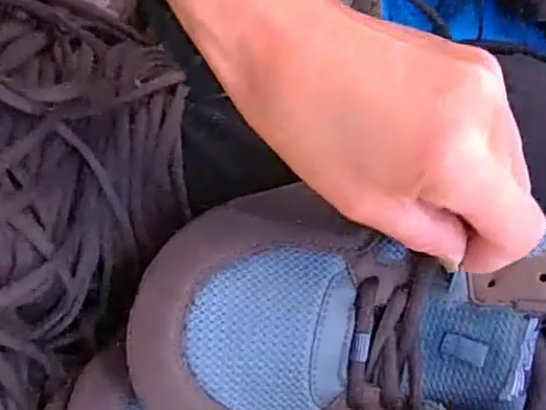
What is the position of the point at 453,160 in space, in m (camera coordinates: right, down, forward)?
(0.051, -0.013, 0.180)

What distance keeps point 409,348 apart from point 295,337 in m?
0.046

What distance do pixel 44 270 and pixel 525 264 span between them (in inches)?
7.47

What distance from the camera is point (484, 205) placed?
0.188 meters

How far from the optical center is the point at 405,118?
0.185 metres

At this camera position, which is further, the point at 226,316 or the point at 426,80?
the point at 226,316

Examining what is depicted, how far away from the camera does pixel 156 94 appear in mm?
325

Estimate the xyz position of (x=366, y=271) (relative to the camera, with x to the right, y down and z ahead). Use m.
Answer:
(0.037, 0.026, 0.249)

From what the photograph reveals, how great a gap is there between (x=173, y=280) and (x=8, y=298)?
2.82 inches

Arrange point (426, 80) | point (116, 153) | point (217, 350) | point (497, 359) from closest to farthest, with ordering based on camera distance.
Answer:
1. point (426, 80)
2. point (217, 350)
3. point (497, 359)
4. point (116, 153)

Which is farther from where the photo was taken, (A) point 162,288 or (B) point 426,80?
(A) point 162,288

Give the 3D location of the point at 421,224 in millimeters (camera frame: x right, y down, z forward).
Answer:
(50, 6, 212)

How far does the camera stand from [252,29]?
0.193 meters

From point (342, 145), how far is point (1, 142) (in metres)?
0.156

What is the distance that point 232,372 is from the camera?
0.777 ft

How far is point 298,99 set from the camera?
192 millimetres

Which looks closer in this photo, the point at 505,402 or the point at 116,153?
the point at 505,402

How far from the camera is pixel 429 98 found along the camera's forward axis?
18.5cm

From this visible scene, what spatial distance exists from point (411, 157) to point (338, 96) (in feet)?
0.092

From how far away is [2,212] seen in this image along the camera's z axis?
271 millimetres

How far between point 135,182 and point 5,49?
0.077 metres

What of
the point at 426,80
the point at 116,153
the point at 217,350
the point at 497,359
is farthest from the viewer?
the point at 116,153

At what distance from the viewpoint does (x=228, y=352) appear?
237 millimetres
